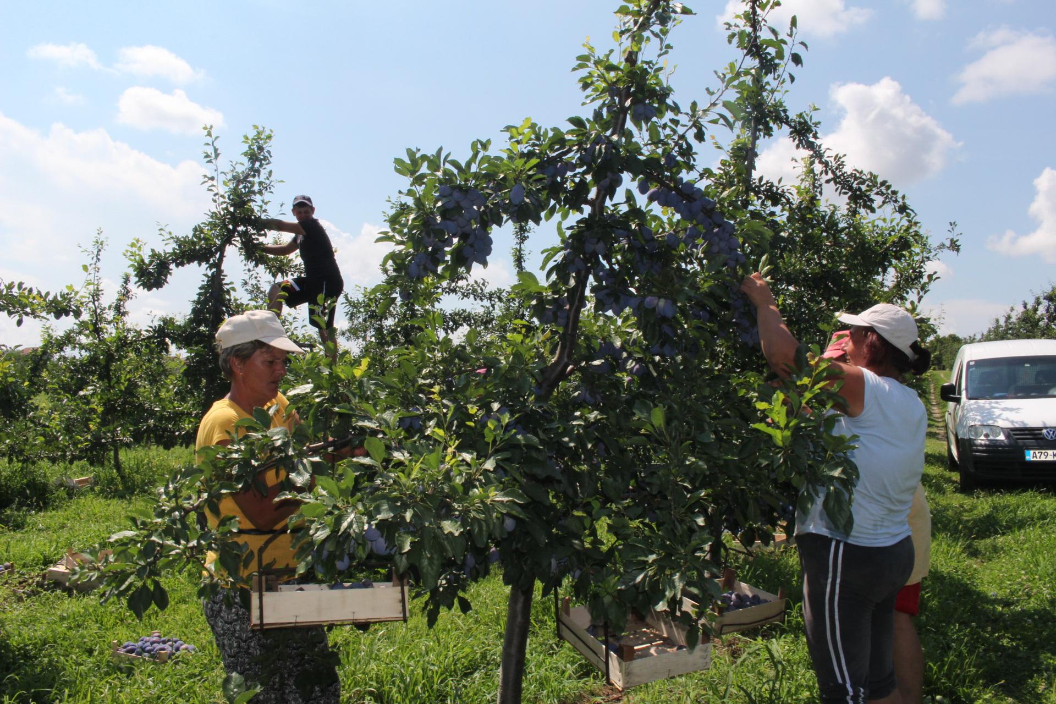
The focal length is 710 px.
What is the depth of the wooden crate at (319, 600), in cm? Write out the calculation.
Edge pixels: (250, 600), (408, 600)
Actual size ~ 38.6 cm
Size in pixels = 408 - 250 = 158 px
Distance from the camera = focal length * actual size / size in pixels = 710 * 38.6 / 158 = 173.5 cm
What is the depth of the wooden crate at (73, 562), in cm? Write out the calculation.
Edge pixels: (45, 579), (109, 551)
Actual size ~ 43.5 cm
Size in pixels = sqrt((109 - 45)**2 + (579 - 551)**2) = 70 px
Distance from the camera = focal length * actual size / size in pixels = 710 * 43.5 / 70 = 441.2 cm
